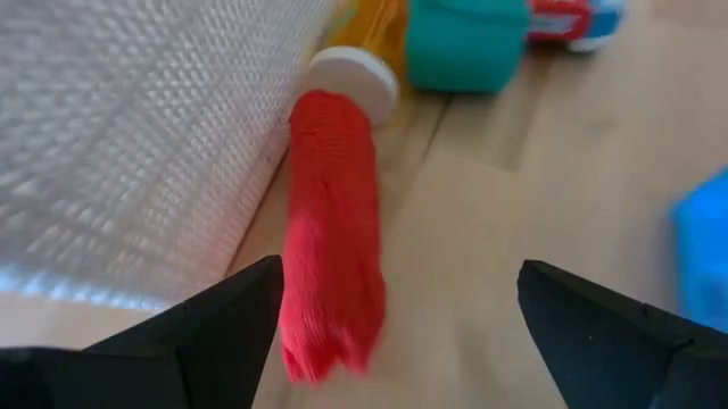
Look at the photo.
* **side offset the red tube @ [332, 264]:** 0.9 in left
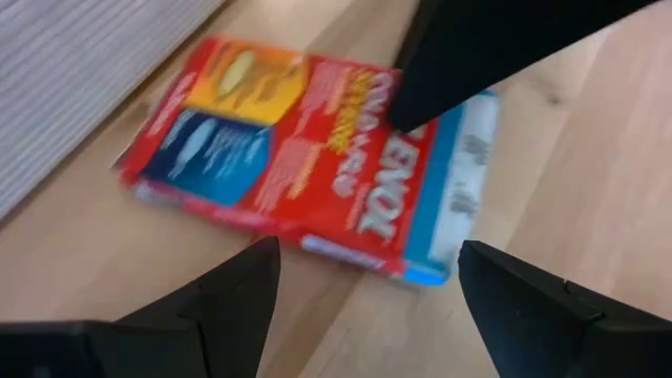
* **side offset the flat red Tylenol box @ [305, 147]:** 0.9 in left
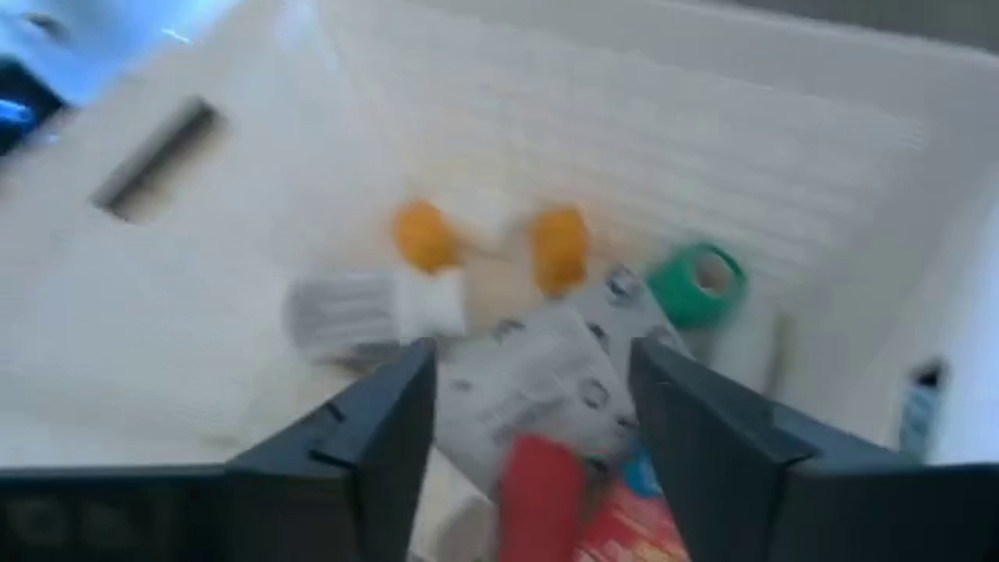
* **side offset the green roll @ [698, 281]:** 4.5 in right
